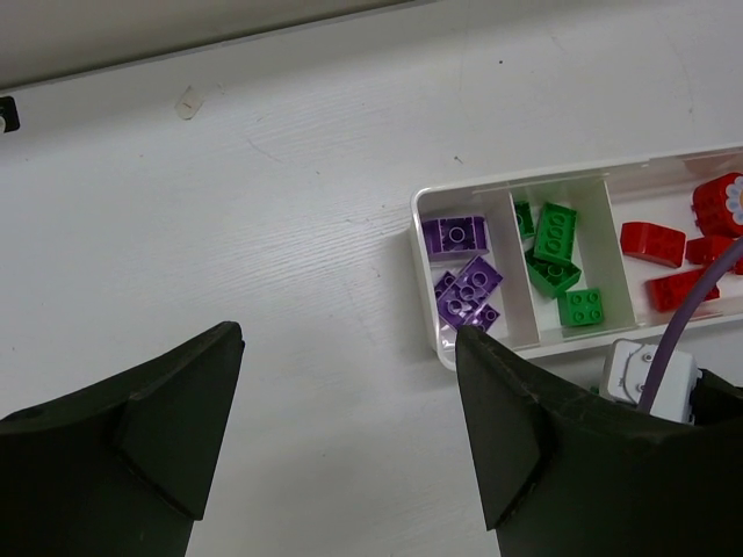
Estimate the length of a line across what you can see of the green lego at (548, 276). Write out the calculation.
Actual size ≈ 2.9 cm
Edges: (542, 293), (553, 263)
Apparent size = √((553 − 542)² + (293 − 263)²) = 32 px
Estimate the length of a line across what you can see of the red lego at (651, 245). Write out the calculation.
Actual size ≈ 3.5 cm
Edges: (648, 260), (657, 225)
Apparent size = √((657 − 648)² + (260 − 225)²) = 36 px
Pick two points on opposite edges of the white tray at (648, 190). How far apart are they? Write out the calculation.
Actual size ≈ 14.2 cm
Edges: (573, 168), (599, 345)
Apparent size = √((599 − 573)² + (345 − 168)²) = 179 px
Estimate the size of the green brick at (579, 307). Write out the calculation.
Actual size ≈ 3.3 cm
Edges: (578, 290), (582, 325)
Apparent size = √((582 − 578)² + (325 − 290)²) = 35 px
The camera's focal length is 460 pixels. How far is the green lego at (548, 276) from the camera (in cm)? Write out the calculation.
Distance = focal length × actual size / apparent size = 460 × 2.9 / 32 = 41.7 cm
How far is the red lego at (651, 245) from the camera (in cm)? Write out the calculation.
Distance = focal length × actual size / apparent size = 460 × 3.5 / 36 = 44.7 cm
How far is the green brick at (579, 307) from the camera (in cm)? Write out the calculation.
Distance = focal length × actual size / apparent size = 460 × 3.3 / 35 = 43.4 cm
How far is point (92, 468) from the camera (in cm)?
6.9
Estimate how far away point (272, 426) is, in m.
0.407
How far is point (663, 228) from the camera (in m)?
0.437
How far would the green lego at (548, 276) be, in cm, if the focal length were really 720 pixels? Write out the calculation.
Distance = focal length × actual size / apparent size = 720 × 2.9 / 32 = 65.2 cm
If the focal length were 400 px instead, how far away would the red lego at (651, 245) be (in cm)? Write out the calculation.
Distance = focal length × actual size / apparent size = 400 × 3.5 / 36 = 38.9 cm
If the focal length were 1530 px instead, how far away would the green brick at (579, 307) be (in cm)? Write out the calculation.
Distance = focal length × actual size / apparent size = 1530 × 3.3 / 35 = 144.3 cm
